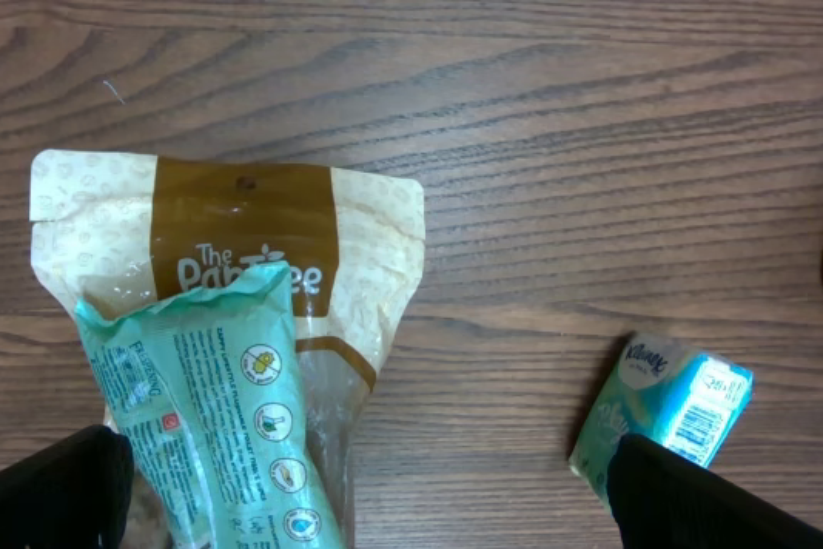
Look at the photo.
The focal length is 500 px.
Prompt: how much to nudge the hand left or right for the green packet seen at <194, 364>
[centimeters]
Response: From here, 5.4 centimeters left.

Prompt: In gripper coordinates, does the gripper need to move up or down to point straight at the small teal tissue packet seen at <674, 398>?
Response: In the gripper's own frame, pointing straight at the small teal tissue packet seen at <674, 398> requires the gripper to move down.

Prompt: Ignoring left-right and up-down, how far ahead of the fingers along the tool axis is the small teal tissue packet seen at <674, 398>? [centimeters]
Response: 8.4 centimeters.

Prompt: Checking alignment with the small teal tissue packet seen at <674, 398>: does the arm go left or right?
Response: For the small teal tissue packet seen at <674, 398>, it's right.

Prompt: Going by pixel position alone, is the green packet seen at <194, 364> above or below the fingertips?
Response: In the photo, the green packet seen at <194, 364> is above the fingertips.

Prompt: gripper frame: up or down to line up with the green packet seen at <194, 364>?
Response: To aim directly at the green packet seen at <194, 364>, the end effector must shift, in its own frame, down.

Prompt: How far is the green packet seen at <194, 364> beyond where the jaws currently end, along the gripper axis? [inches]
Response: 2.4 inches or so.

